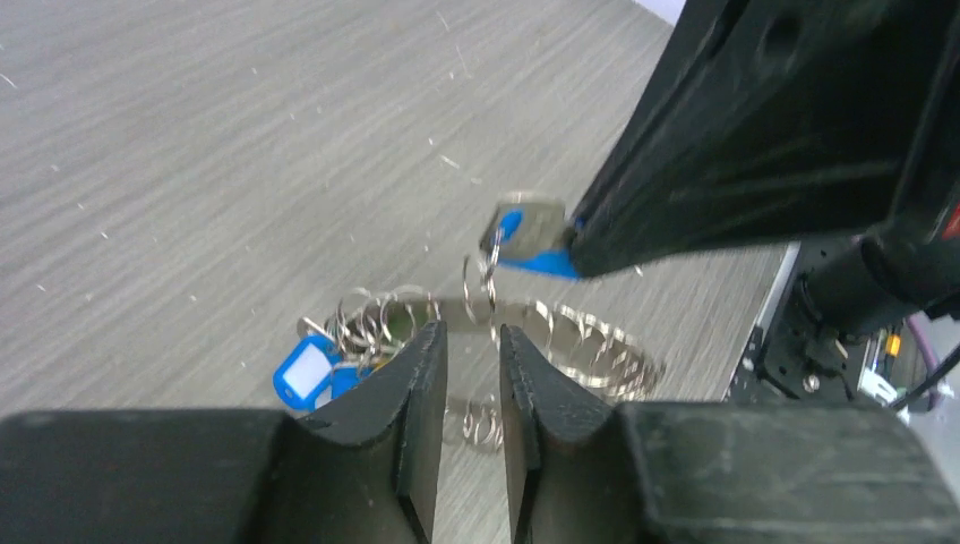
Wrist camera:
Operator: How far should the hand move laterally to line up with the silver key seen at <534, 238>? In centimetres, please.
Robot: right 1.8 centimetres
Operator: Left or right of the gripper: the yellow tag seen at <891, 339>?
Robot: right
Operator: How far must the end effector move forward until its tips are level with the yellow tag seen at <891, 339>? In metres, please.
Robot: 0.135 metres
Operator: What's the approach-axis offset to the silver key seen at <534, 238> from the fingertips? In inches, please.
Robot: 0.6 inches
